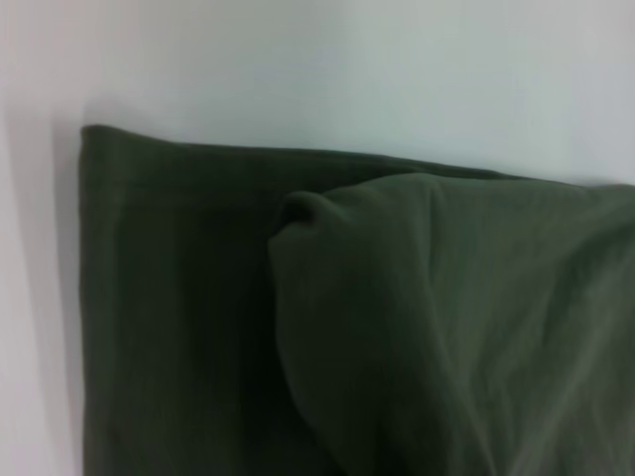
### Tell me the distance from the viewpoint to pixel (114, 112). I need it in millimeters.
165 mm.

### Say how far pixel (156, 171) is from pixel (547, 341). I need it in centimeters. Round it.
23 cm.

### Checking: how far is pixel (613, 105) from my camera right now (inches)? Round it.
16 in.

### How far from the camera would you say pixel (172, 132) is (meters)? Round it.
0.18 m.

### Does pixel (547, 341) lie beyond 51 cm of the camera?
No.

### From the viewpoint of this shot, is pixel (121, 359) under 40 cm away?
Yes.

